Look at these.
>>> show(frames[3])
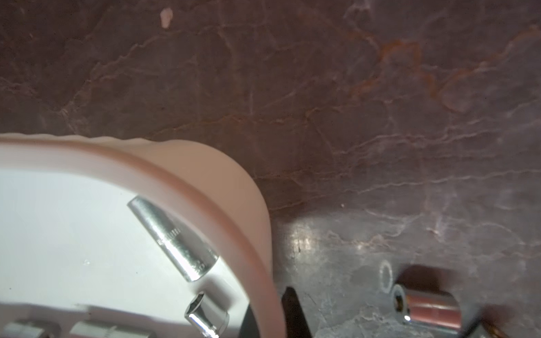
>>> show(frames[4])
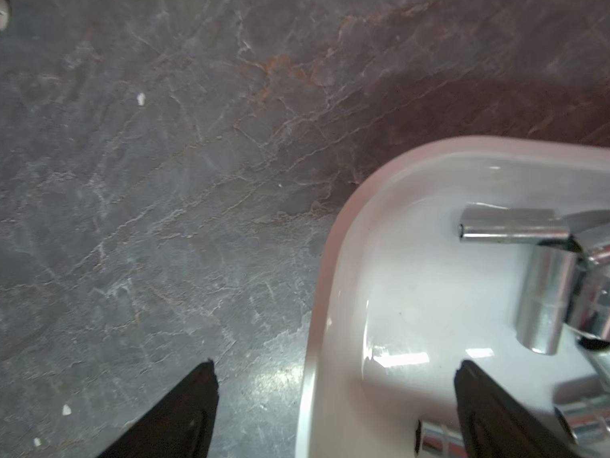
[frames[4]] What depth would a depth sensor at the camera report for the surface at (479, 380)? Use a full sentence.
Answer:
The camera sees the surface at (479, 380) at a depth of 3.0 inches.
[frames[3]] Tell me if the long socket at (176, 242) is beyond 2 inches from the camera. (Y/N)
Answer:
Y
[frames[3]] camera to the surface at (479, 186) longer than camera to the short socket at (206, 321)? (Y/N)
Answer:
N
